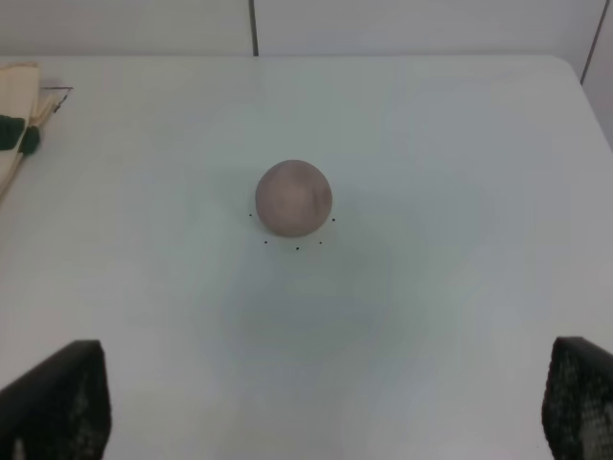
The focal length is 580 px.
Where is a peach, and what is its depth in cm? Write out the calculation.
Position in the image: (294, 197)
Edge pixels: (294, 160), (294, 237)
Span in pixels = 237 - 160 = 77 px
Actual span ≈ 6.5 cm
Distance from the camera = focal length * actual span / span in pixels = 580 * 6.5 / 77 = 49.0 cm
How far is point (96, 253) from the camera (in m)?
0.491
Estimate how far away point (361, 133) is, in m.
0.607
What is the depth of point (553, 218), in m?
0.524
